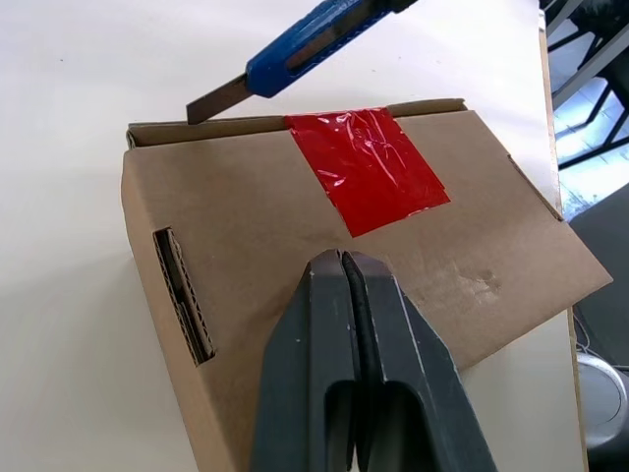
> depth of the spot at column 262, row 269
10.0 cm
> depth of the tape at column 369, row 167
13.4 cm
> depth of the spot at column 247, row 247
10.2 cm
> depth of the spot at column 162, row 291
9.8 cm
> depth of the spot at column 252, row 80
11.0 cm
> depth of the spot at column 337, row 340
6.2 cm
